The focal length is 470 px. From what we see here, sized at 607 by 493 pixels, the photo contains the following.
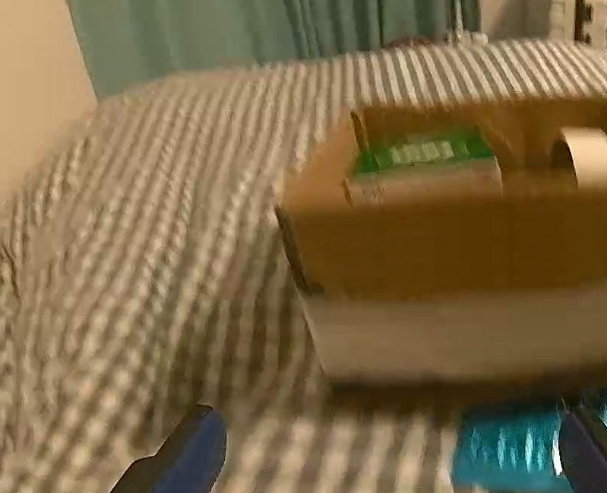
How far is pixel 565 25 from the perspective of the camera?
58.39 inches

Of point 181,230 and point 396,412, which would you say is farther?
point 181,230

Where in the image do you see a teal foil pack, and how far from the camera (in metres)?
(536, 444), 0.181 metres

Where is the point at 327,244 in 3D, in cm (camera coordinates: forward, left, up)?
(17.2, -0.9, 0.1)

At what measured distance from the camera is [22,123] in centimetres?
56.5

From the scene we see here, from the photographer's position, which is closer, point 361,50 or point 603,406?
point 603,406

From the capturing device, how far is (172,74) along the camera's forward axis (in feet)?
3.626

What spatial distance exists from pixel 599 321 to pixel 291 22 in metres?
2.383

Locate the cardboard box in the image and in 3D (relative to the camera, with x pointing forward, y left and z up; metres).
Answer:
[525,237], at (0.151, -0.077, 0.004)

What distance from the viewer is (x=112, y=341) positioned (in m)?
0.296

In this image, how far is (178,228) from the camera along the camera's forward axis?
41.3 centimetres

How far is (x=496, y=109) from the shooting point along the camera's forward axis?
30.0cm

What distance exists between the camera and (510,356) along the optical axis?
0.580 ft

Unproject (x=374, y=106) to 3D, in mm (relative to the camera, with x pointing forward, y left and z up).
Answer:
(320, -48, 100)

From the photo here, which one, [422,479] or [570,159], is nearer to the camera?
[422,479]

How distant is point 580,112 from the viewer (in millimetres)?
282

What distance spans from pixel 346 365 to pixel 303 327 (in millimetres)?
110

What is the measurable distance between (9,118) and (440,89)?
57.2 centimetres

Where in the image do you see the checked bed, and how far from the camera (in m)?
[106, 260], 0.356 m

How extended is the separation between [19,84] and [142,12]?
1.746ft
